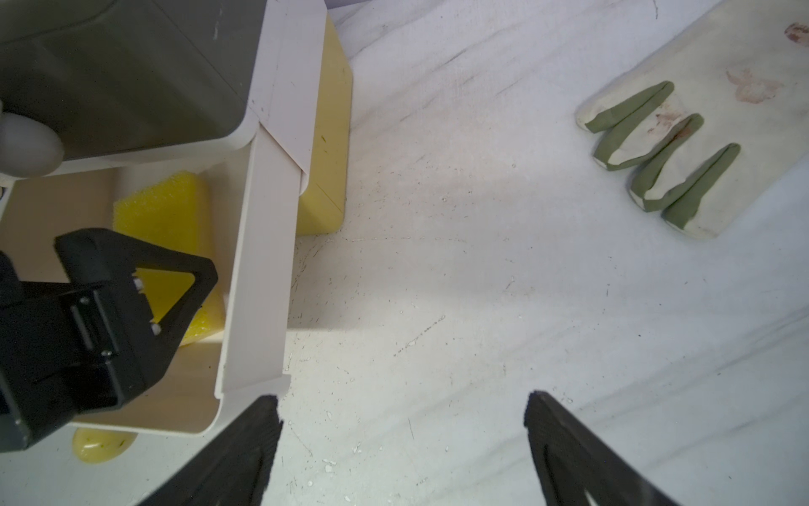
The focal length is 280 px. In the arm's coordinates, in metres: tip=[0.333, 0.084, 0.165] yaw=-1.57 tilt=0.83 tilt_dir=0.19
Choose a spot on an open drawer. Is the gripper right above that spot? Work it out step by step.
Open drawer: pixel (262, 262)
Spot straight below the gripper: (437, 379)
Error right in the image ≈ -0.092 m
Error up in the image ≈ 0.064 m
Image right, in the arm's axes = (cos(yaw), sin(yaw)) = (cos(-1.57), sin(-1.57)) = (0.001, -1.000)
Image up, in the arm's axes = (-sin(yaw), cos(yaw)) = (1.000, 0.001)
Move = error right × image right + error up × image up = -0.092 × (0.001, -1.000) + 0.064 × (1.000, 0.001) = (0.064, 0.092) m
Target = tip + move = (0.333, 0.084) + (0.064, 0.092) = (0.397, 0.176) m
Distance to move = √(0.064² + 0.092²) = 0.112 m
Lined up (within 0.02 m)? 0.112 ≥ 0.02, so no
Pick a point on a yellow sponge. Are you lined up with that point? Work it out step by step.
Yellow sponge: pixel (161, 205)
Spot straight below the gripper: (437, 379)
Error right in the image ≈ -0.190 m
Error up in the image ≈ 0.112 m
Image right, in the arm's axes = (cos(yaw), sin(yaw)) = (cos(-1.57), sin(-1.57)) = (0.001, -1.000)
Image up, in the arm's axes = (-sin(yaw), cos(yaw)) = (1.000, 0.001)
Move = error right × image right + error up × image up = -0.190 × (0.001, -1.000) + 0.112 × (1.000, 0.001) = (0.112, 0.190) m
Target = tip + move = (0.333, 0.084) + (0.112, 0.190) = (0.445, 0.274) m
Distance to move = √(0.112² + 0.190²) = 0.221 m
Lined up (within 0.02 m)? 0.221 ≥ 0.02, so no
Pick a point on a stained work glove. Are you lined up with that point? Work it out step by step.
Stained work glove: pixel (700, 144)
Spot straight below the gripper: (437, 379)
Error right in the image ≈ 0.228 m
Error up in the image ≈ 0.174 m
Image right, in the arm's axes = (cos(yaw), sin(yaw)) = (cos(-1.57), sin(-1.57)) = (0.001, -1.000)
Image up, in the arm's axes = (-sin(yaw), cos(yaw)) = (1.000, 0.001)
Move = error right × image right + error up × image up = 0.228 × (0.001, -1.000) + 0.174 × (1.000, 0.001) = (0.174, -0.228) m
Target = tip + move = (0.333, 0.084) + (0.174, -0.228) = (0.507, -0.144) m
Distance to move = √(0.174² + (-0.228)²) = 0.287 m
Lined up (within 0.02 m)? 0.287 ≥ 0.02, so no
